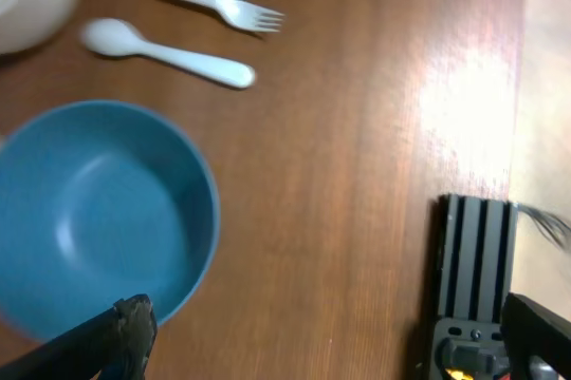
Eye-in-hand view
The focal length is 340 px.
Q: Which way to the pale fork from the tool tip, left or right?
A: left
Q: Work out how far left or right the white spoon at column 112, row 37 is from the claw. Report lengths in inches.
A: left by 7.3
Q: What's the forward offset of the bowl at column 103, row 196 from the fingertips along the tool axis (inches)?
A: 7.6
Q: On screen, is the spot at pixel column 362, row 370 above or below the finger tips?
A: below
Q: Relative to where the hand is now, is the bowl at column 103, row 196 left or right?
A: left
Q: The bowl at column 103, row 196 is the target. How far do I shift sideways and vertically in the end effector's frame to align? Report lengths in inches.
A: left by 7.5, then down by 2.3
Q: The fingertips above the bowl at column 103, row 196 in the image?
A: no
